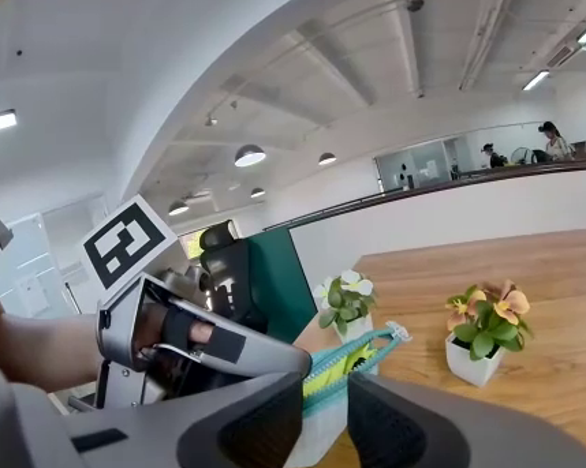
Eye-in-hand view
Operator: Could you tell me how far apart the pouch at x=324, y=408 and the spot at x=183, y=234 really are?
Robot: roughly 635 centimeters
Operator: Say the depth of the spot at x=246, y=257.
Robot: roughly 128 centimeters
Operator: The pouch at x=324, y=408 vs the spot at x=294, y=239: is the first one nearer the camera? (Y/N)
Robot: Y
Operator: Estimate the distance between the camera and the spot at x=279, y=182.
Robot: roughly 654 centimeters
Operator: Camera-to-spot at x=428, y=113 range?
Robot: roughly 428 centimeters
